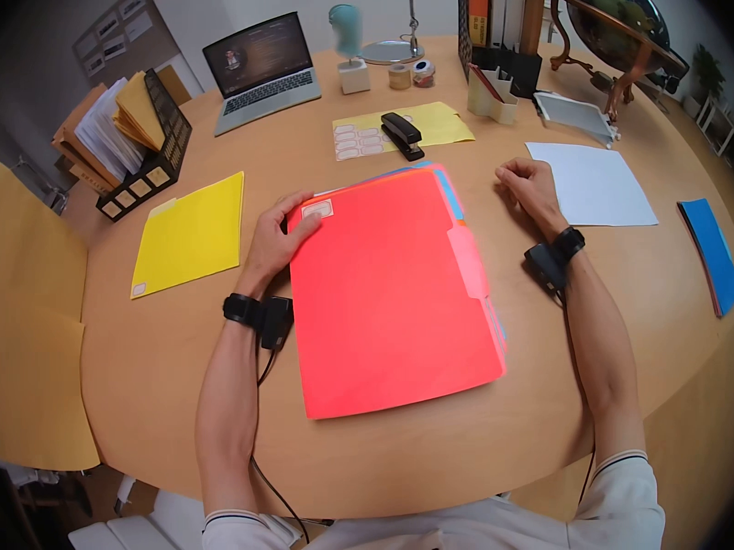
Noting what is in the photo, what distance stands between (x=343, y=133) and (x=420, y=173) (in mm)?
230

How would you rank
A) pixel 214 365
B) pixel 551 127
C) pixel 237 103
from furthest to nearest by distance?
pixel 237 103, pixel 551 127, pixel 214 365

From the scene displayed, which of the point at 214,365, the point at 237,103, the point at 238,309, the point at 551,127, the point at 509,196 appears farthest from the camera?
the point at 237,103

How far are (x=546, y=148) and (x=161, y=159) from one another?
83.7cm

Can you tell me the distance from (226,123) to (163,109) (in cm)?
19.4

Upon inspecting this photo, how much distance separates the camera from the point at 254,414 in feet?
1.050

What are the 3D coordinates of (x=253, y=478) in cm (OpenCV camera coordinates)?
(-15.4, 28.2, 29.2)

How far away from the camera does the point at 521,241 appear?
1.239ft

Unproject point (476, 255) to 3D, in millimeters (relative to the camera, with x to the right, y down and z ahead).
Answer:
(137, -24, 336)

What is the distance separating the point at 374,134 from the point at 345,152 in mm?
75

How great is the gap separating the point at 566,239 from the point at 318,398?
378 millimetres

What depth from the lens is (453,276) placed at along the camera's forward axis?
1.083 ft

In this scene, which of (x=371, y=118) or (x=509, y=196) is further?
(x=371, y=118)

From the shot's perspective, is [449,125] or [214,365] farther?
[449,125]

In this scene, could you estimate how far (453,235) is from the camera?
13.79 inches

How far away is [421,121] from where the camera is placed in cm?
50.4

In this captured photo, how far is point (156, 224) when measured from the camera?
0.494 m

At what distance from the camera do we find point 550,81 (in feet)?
1.819

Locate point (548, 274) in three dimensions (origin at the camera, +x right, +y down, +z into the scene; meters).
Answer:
(0.248, -0.001, 0.329)

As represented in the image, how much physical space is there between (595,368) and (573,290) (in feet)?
0.359

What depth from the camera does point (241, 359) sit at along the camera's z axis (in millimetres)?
321

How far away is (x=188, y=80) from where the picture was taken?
149.5cm

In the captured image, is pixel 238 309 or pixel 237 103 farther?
pixel 237 103
